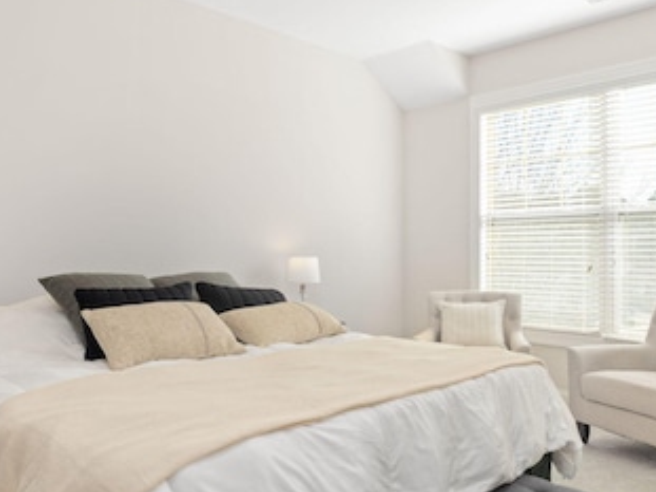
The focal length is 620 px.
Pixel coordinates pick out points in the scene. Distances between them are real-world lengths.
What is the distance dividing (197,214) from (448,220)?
93.2 inches

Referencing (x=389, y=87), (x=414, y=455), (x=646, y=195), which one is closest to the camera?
(x=414, y=455)

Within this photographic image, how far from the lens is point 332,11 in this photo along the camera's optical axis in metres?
4.24

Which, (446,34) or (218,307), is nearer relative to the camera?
(218,307)

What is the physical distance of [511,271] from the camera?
5158 mm

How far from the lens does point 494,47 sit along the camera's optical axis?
517 cm

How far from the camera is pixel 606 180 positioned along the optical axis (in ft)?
15.5

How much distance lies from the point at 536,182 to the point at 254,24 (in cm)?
245

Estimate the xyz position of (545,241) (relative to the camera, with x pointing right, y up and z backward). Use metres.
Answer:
(1.61, 0.01, -5.00)

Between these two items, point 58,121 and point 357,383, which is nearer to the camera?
point 357,383

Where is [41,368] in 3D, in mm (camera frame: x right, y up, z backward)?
(-1107, -471, -2227)

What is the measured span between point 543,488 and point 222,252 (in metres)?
2.57

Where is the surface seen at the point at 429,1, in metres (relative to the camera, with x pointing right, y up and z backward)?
(0.61, 1.54, -4.17)

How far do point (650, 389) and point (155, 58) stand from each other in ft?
10.9

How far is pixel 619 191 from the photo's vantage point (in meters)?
4.67

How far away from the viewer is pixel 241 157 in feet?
14.0

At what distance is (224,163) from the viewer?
4.14 meters

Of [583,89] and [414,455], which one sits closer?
[414,455]

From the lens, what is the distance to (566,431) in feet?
8.27

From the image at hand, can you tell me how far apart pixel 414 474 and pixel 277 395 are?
445 millimetres

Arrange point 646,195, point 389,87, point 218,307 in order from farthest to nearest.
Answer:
point 389,87 → point 646,195 → point 218,307

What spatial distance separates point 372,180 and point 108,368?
3.43 metres

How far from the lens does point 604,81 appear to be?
469 centimetres
